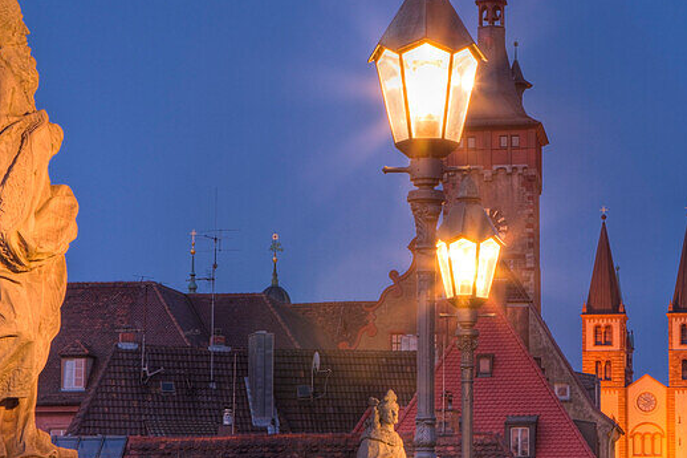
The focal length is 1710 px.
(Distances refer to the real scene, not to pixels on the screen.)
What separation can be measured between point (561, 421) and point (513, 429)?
1.44 m

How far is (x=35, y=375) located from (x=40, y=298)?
0.42 meters

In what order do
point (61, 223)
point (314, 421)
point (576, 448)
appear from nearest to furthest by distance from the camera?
1. point (61, 223)
2. point (576, 448)
3. point (314, 421)

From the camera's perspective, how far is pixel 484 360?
5320cm

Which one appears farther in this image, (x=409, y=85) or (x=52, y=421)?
(x=52, y=421)

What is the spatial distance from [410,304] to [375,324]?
2.27 metres

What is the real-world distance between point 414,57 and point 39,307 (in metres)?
3.27

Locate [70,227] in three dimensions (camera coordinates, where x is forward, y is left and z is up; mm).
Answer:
(9402, 1484, 6)

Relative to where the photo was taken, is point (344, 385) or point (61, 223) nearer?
point (61, 223)

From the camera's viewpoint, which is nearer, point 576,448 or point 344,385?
point 576,448

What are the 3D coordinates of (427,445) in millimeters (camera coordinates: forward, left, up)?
(10992, -543, -1394)

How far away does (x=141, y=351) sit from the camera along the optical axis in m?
58.2

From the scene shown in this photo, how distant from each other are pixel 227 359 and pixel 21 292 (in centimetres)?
5217

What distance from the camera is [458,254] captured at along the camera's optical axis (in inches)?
550

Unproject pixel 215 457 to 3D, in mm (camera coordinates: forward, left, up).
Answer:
(43968, 3288, -5862)

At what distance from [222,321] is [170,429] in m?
22.0

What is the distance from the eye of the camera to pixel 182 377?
59.3 m

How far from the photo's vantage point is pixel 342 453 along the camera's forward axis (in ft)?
142

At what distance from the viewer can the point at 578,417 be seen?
70.3 m

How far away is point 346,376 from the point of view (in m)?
61.9

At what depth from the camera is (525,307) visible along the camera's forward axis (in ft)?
244

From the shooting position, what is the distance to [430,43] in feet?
36.6

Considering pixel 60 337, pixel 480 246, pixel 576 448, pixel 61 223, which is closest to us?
pixel 61 223
